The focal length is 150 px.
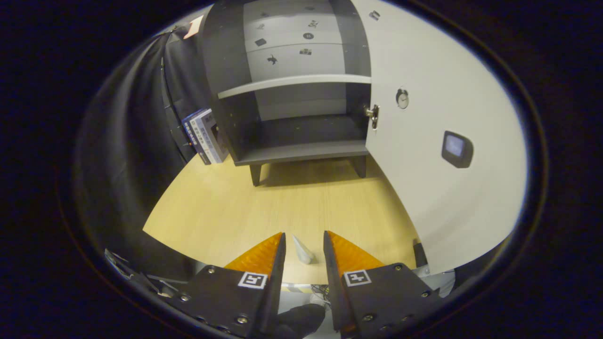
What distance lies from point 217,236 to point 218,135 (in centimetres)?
46.6

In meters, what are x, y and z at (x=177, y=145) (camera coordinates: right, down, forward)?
(-0.854, -0.234, 0.759)

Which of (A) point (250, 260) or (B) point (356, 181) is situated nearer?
(A) point (250, 260)

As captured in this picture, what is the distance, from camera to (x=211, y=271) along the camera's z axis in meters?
0.063

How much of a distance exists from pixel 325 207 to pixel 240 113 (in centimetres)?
37.9

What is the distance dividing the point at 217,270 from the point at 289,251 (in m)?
0.279

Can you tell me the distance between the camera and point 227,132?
30.8cm

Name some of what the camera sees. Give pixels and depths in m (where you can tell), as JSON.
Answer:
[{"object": "shelf", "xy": [291, 80], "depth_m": 0.245}, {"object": "dark square tag", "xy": [456, 149]}, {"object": "dark grey cabinet", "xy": [301, 150], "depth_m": 0.381}, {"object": "round knob", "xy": [402, 99], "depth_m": 0.169}, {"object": "wooden table", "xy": [226, 211], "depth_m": 0.408}]

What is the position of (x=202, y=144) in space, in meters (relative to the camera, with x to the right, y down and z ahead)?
(-0.422, -0.148, 0.524)

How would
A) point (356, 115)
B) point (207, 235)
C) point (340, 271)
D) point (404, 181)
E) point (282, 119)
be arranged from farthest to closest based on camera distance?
point (282, 119), point (356, 115), point (207, 235), point (404, 181), point (340, 271)

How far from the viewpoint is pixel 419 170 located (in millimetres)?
174

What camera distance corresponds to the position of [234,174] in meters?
0.525

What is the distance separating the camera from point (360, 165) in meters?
0.429

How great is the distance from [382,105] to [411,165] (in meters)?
0.140

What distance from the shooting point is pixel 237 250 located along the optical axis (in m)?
0.317

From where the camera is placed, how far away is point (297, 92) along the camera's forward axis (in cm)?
49.7

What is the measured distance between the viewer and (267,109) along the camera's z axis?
0.543 meters

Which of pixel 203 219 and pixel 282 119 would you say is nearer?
pixel 203 219
